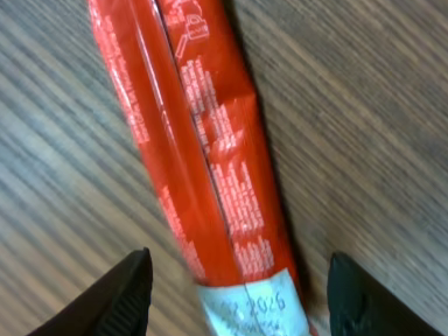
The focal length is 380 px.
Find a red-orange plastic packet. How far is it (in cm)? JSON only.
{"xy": [161, 27], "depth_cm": 8.6}
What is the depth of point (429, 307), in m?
0.096
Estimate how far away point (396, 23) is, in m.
0.085
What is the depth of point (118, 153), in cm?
10.8
